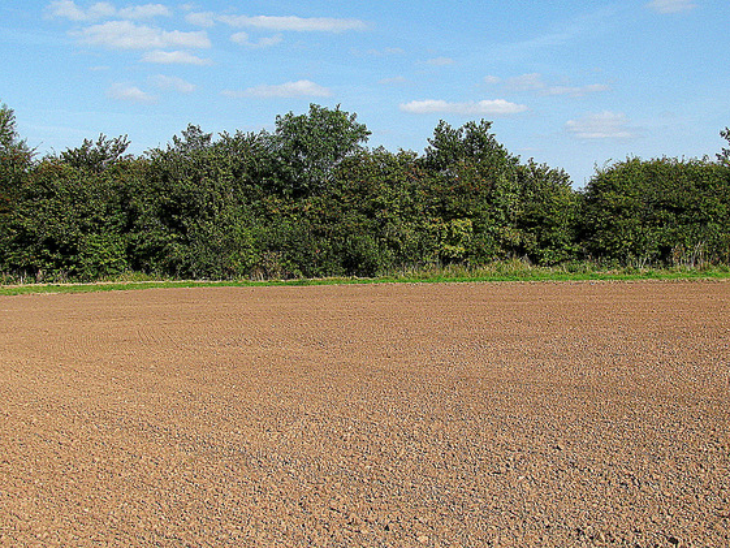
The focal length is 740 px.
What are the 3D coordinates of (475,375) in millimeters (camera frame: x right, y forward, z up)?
(1309, 8680, -1200)

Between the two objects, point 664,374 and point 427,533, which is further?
point 664,374

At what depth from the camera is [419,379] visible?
855 cm

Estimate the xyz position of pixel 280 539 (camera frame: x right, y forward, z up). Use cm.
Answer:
(-51, 443, -160)

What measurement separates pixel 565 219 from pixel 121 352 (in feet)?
56.6

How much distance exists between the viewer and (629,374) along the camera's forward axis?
8.44 meters

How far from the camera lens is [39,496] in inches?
208

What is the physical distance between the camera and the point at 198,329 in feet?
43.2

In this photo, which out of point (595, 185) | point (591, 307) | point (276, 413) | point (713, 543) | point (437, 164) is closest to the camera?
point (713, 543)

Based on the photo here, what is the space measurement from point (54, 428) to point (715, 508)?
5655 millimetres

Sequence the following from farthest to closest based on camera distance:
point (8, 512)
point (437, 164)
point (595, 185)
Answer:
1. point (437, 164)
2. point (595, 185)
3. point (8, 512)

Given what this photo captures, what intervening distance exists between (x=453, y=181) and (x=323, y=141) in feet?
20.0

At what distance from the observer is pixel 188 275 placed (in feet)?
87.9

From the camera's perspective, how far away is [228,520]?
4.74 m

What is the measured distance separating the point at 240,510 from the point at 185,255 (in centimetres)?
2198

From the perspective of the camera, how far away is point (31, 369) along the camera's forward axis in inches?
390

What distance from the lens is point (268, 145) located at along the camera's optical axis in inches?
1181

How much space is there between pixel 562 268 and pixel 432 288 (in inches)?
230

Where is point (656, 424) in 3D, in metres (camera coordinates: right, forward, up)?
(2.57, 6.41, -1.33)

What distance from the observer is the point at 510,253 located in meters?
25.3

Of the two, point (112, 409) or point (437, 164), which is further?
point (437, 164)

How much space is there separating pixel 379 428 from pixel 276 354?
4.10 metres

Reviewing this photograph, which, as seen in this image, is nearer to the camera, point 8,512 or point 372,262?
point 8,512
